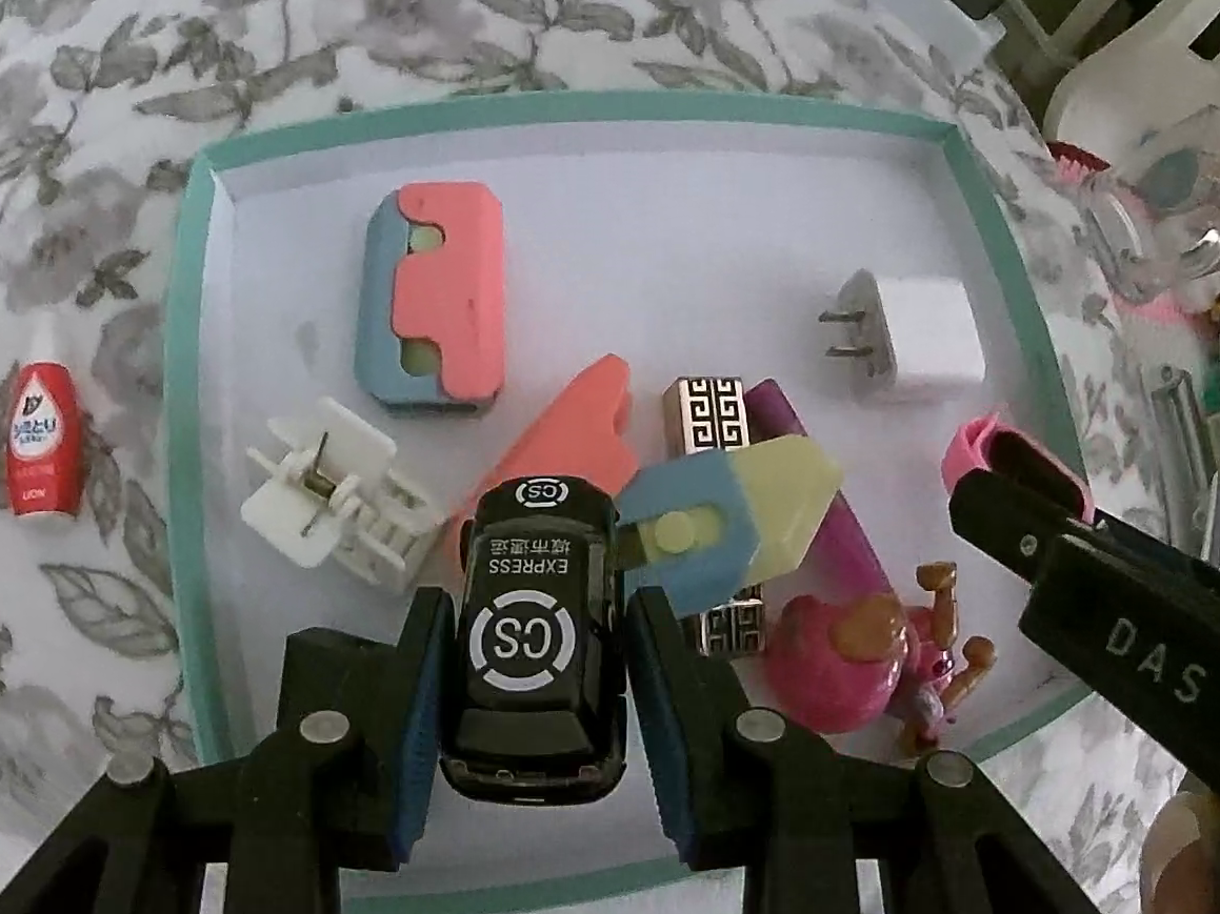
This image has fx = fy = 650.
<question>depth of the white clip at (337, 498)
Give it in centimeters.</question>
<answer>Approx. 13.9 centimeters</answer>
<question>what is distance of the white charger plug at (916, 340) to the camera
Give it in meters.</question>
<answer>Approx. 0.179 meters</answer>
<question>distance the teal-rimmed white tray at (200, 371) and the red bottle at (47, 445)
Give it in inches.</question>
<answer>Approx. 2.4 inches</answer>
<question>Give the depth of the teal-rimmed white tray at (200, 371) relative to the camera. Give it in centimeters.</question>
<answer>Approx. 17.6 centimeters</answer>
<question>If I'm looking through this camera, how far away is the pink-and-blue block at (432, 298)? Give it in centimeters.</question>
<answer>Approx. 17.7 centimeters</answer>
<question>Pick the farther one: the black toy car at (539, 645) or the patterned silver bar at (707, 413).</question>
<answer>The patterned silver bar</answer>
